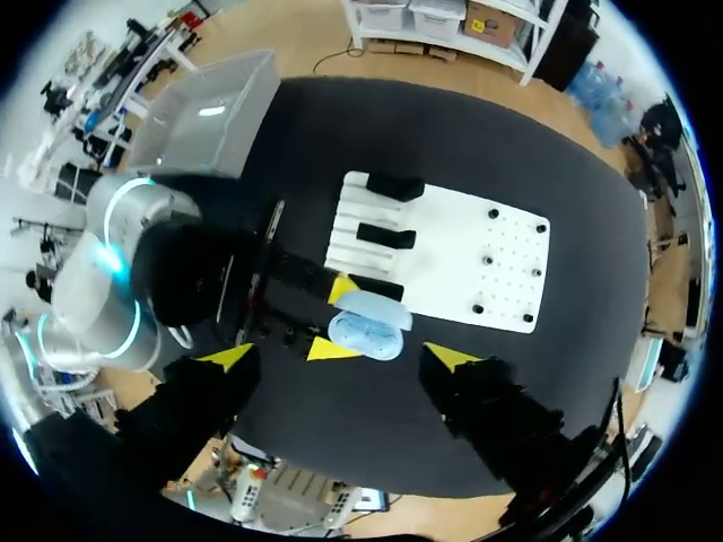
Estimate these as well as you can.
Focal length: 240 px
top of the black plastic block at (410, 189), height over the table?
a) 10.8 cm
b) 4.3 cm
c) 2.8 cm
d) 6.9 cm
b
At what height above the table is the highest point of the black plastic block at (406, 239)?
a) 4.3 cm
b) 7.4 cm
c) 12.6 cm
a
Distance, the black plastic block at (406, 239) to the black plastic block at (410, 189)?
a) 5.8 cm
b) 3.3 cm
a
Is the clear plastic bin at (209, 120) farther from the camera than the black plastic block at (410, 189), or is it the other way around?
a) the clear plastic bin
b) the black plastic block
a
